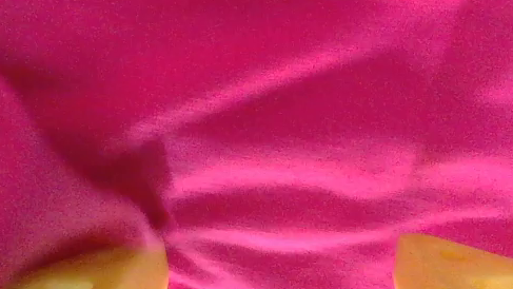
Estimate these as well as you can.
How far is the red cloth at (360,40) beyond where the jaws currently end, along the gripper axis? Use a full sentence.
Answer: The axial distance from the jaws to the red cloth at (360,40) is 0.4 inches.
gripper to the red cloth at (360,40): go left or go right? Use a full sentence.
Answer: To grasp the red cloth at (360,40), the jaws have to slide right.
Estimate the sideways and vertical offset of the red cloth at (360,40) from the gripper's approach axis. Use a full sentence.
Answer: To center the red cloth at (360,40) on the tool axis, the gripper moves 0.6 inches right and 1.8 inches up.
